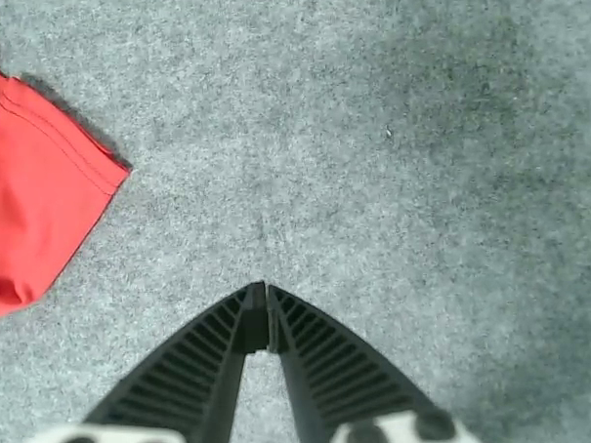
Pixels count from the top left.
Quick one: depth of the red shirt at 30,198? Round it.
The camera is 27 centimetres from the red shirt at 30,198.

Quick one: depth of the spot at 98,293? Round it.
The camera is 28 centimetres from the spot at 98,293.

Quick one: depth of the spot at 160,233? Round it.
The camera is 27 centimetres from the spot at 160,233.

Quick one: depth of the spot at 192,102? Round it.
The camera is 26 centimetres from the spot at 192,102.

Quick one: depth of the spot at 103,419? Round it.
The camera is 8 centimetres from the spot at 103,419.

